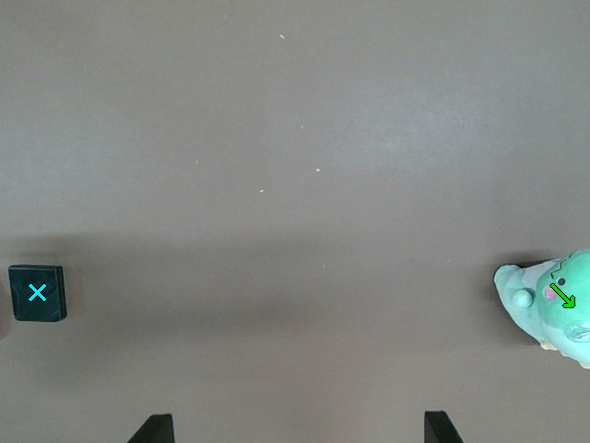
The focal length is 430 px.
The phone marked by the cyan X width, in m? 0.077 m
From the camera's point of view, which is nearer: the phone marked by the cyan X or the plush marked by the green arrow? the plush
